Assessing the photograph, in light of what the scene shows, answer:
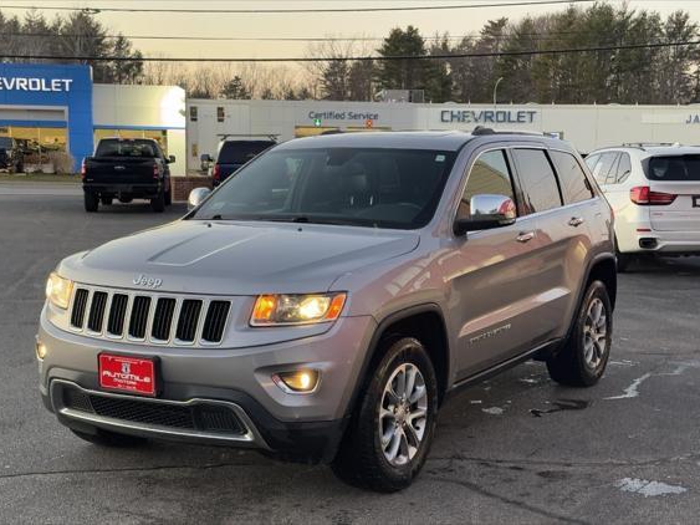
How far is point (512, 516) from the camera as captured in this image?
3.78 meters

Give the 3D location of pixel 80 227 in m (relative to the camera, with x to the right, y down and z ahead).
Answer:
(-5.83, -0.77, 17.31)

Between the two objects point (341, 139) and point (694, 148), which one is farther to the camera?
point (694, 148)

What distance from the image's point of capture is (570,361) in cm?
590

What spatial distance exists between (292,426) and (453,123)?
48.7m

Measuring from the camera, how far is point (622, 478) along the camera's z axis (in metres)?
4.28

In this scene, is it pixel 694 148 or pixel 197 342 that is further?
pixel 694 148

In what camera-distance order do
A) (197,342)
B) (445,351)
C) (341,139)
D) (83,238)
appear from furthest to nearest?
1. (83,238)
2. (341,139)
3. (445,351)
4. (197,342)

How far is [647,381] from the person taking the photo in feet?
20.5

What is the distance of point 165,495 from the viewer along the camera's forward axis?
3.95 meters

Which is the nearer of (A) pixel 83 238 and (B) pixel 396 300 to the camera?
(B) pixel 396 300

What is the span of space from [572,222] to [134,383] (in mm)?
3465

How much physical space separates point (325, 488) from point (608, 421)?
216cm

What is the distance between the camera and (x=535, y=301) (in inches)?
205

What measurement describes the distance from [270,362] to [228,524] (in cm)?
83

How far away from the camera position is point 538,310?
5232mm

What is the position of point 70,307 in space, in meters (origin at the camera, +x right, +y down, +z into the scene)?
(-1.34, 0.22, 3.85)

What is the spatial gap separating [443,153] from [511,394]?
6.55 feet

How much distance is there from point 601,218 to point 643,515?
9.70 ft

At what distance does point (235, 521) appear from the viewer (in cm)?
367

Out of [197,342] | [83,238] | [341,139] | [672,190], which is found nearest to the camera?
[197,342]

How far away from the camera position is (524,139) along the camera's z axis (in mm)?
5567

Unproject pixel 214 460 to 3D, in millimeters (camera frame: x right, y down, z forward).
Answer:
(-747, 1092, 4426)
